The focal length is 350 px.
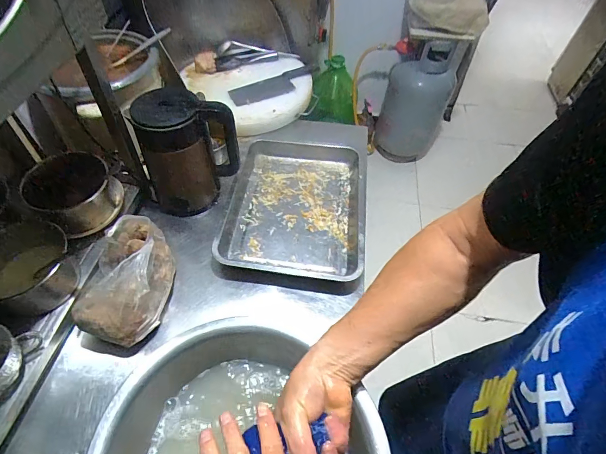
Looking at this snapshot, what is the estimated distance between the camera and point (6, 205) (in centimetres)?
56.0

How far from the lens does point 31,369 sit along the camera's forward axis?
1.702ft

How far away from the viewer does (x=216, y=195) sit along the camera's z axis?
80.7 cm

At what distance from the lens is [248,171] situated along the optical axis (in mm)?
857

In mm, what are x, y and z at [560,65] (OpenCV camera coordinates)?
(1582, -1002, 2331)

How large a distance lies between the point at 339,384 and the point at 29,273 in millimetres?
545

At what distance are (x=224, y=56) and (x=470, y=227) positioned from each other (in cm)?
97.6

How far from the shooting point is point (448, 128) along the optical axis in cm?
239.6

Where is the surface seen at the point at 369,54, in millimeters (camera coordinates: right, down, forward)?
(315, -829, 1725)

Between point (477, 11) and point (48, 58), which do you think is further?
point (477, 11)

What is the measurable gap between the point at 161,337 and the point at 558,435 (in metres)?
0.566

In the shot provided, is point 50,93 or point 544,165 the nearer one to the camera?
point 544,165

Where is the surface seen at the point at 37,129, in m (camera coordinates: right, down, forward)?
(-0.599, -0.219, 0.747)

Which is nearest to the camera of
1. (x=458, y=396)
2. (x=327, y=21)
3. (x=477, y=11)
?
(x=458, y=396)

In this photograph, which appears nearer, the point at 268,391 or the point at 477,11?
the point at 268,391

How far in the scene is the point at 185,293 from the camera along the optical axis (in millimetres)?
667

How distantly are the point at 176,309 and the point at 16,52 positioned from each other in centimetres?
54.7

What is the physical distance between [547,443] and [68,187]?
787 millimetres

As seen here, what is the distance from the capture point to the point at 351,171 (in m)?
0.871

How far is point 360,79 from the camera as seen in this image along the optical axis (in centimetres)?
179.5

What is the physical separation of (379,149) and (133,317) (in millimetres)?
1699

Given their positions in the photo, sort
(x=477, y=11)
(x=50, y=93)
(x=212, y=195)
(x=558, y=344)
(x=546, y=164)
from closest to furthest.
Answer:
(x=558, y=344) < (x=546, y=164) < (x=50, y=93) < (x=212, y=195) < (x=477, y=11)

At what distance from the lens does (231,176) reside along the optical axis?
0.789 metres
